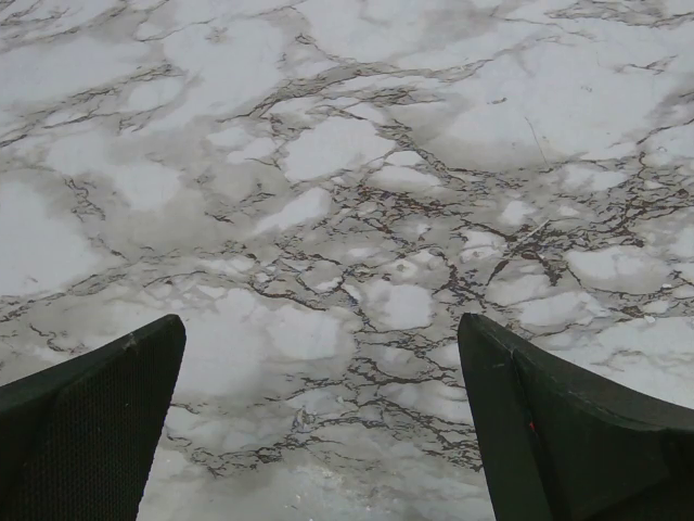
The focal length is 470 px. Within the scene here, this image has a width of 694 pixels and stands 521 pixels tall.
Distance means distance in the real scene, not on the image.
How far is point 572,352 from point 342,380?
0.091m

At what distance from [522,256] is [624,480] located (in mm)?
149

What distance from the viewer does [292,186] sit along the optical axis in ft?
0.784

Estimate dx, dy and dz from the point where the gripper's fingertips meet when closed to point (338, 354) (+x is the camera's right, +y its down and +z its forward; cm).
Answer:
(0.5, 1.8, 4.4)

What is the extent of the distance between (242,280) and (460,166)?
0.119 m

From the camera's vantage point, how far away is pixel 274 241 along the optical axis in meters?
0.224

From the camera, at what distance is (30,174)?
26.6 centimetres

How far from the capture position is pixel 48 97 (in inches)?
11.75

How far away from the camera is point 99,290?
0.727 ft

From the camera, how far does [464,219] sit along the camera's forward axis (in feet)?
0.713

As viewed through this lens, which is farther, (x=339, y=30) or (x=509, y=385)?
(x=339, y=30)

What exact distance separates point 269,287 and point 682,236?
0.181 m

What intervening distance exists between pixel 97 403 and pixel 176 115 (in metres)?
0.220

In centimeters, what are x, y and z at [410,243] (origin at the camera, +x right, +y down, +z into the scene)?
(2.9, -0.8, 21.5)

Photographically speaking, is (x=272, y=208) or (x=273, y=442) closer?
(x=273, y=442)

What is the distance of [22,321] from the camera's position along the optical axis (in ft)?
0.715

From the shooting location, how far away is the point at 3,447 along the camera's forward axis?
0.068 metres

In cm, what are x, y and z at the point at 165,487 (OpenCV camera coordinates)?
(-6.9, 8.6, 17.5)

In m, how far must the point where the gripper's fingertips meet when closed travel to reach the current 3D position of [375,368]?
0.050

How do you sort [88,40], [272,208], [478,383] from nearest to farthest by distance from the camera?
[478,383]
[272,208]
[88,40]

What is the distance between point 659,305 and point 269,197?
17.9 centimetres

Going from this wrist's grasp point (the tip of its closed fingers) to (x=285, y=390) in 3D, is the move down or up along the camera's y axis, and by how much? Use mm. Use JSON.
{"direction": "down", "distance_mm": 32}

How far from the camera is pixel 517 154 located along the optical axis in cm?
23.2

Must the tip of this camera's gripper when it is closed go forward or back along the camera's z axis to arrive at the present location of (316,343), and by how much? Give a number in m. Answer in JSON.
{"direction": "forward", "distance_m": 0.048}

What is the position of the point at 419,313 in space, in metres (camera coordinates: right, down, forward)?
(0.030, 0.022, 0.198)

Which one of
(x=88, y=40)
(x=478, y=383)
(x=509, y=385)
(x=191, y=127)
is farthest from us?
(x=88, y=40)

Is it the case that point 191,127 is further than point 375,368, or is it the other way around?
point 191,127
